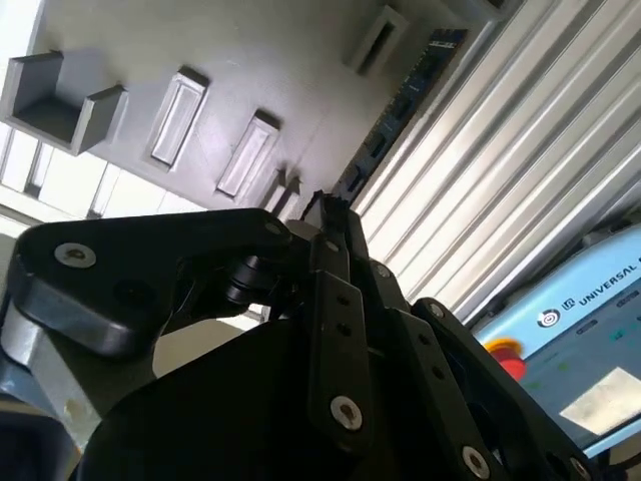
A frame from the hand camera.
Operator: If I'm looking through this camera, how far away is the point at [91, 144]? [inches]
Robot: Approximately 8.7 in
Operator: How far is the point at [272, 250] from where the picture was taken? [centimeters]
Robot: Approximately 10.4 cm
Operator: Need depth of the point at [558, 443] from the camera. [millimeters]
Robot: Approximately 83 mm
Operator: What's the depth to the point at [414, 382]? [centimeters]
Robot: Approximately 7.8 cm
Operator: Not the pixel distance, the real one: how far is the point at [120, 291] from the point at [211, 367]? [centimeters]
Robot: Approximately 2.1 cm
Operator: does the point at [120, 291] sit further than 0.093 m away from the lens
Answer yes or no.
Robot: No
